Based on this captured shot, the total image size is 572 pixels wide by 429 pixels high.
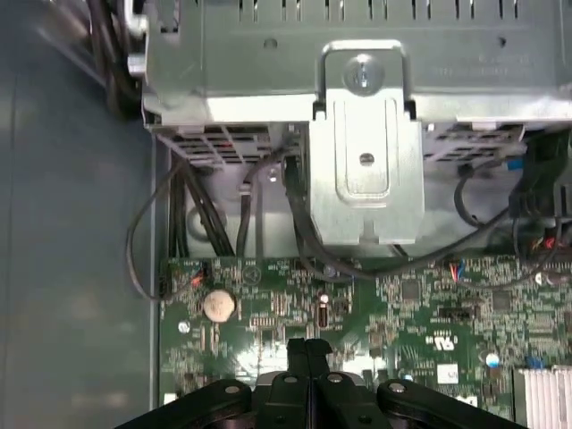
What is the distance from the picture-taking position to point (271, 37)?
0.15 m

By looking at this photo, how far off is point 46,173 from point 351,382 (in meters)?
0.13

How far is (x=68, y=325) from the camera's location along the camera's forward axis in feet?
0.47

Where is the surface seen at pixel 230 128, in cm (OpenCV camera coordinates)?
(-2.5, -4.2, 16.5)

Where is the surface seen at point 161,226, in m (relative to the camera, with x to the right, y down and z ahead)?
(-0.082, 0.005, 0.239)

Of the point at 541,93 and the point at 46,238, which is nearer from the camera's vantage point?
the point at 46,238

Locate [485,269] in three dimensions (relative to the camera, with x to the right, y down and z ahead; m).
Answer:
(0.130, 0.033, 0.227)

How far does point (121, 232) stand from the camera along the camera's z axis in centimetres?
18.6

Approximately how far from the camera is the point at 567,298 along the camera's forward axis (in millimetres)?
225

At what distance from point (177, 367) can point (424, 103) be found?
0.21 meters

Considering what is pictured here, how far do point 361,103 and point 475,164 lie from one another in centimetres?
13.6

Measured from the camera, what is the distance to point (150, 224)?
0.22m

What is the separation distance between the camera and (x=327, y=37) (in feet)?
0.51

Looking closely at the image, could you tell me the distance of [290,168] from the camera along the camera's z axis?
169 millimetres

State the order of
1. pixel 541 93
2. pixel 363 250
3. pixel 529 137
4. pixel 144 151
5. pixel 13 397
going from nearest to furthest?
1. pixel 13 397
2. pixel 541 93
3. pixel 529 137
4. pixel 144 151
5. pixel 363 250

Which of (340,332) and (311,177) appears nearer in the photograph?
(311,177)

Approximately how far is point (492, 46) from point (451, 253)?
119mm

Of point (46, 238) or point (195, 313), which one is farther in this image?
point (195, 313)

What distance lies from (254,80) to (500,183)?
0.624 ft

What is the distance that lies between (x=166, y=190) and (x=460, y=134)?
185 millimetres

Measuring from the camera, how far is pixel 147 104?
6.12 inches

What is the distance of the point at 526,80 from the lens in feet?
0.50

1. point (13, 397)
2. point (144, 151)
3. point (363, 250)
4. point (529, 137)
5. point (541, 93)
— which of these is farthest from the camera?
point (363, 250)
